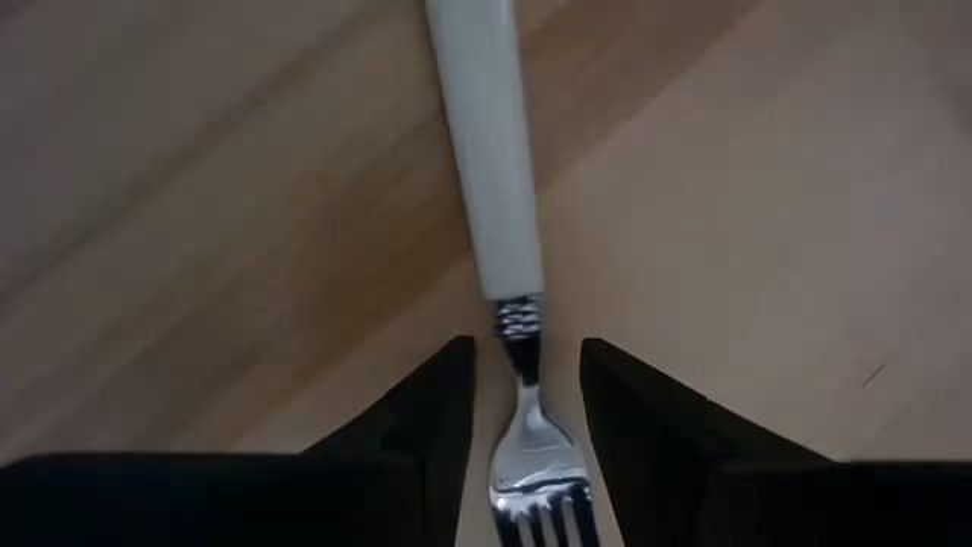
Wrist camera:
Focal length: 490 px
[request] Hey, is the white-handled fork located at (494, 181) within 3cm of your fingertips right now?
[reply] No
